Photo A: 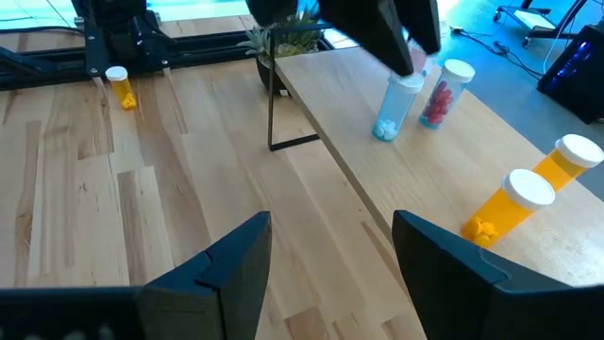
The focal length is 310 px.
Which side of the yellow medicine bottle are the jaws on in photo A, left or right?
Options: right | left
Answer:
right
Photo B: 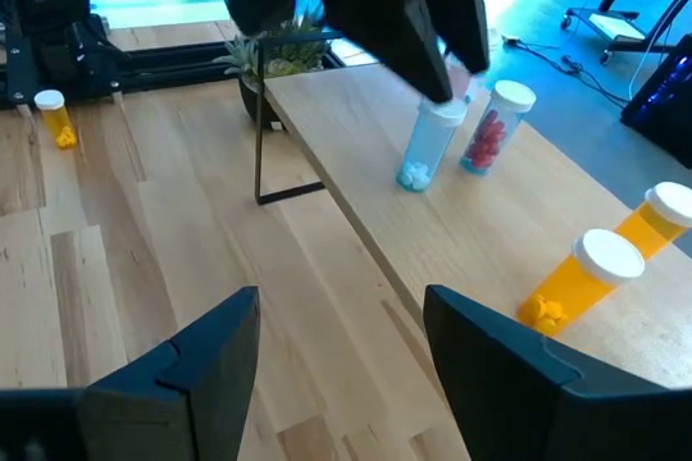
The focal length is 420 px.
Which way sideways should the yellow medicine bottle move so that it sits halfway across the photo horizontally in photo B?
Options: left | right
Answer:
right
